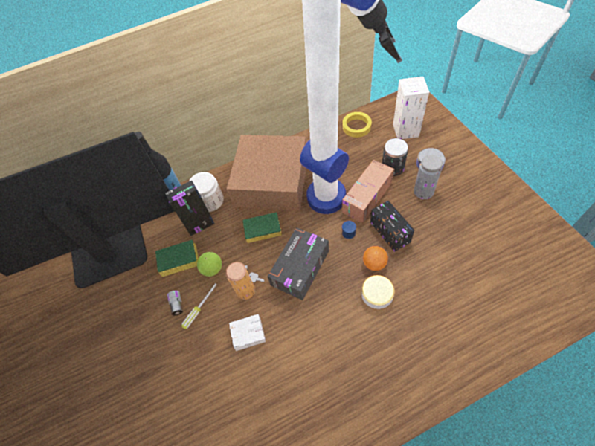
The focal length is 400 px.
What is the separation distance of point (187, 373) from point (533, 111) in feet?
7.891

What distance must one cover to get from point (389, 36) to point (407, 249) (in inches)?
22.12

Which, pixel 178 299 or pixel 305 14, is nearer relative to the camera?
pixel 305 14

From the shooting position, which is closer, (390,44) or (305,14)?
(305,14)

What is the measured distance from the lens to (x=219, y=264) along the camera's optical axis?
1133 millimetres

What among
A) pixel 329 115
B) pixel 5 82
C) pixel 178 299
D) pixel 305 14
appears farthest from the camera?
pixel 5 82

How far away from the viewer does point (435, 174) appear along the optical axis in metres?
1.124

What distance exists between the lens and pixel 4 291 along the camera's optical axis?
3.934ft

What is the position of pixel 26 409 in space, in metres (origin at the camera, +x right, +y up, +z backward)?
(-0.684, -0.472, -1.010)

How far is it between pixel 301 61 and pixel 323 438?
133.9 cm

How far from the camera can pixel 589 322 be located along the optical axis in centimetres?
99.3

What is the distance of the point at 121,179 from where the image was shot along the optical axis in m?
1.022

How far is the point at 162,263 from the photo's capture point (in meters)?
1.158

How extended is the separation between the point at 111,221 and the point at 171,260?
0.641 feet

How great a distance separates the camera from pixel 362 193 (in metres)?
1.177

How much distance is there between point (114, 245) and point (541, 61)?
251.7cm

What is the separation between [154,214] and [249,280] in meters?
0.361

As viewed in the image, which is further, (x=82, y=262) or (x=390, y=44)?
(x=82, y=262)

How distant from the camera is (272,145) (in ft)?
4.194

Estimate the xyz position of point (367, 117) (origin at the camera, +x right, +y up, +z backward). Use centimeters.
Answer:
(24.6, 36.9, -140.5)

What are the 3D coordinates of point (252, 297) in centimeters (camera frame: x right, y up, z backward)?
(-12.5, -20.8, -111.3)

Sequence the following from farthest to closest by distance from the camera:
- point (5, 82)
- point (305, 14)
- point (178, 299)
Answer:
point (5, 82) → point (178, 299) → point (305, 14)

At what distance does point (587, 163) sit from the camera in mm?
2150
